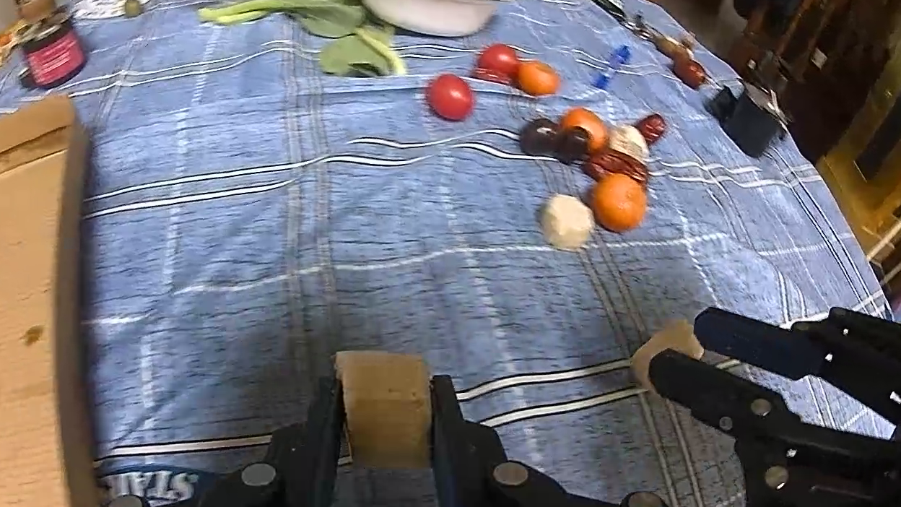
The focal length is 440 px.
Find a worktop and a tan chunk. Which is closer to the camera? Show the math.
Worktop: pixel (316, 221), depth ≈ 21.1 cm
Tan chunk: pixel (385, 423), depth ≈ 10.3 cm
Comparison: 10.3 < 21.1
Closer: tan chunk
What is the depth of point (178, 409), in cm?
15.9
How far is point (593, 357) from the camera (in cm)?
18.9
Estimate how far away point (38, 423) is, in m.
0.140
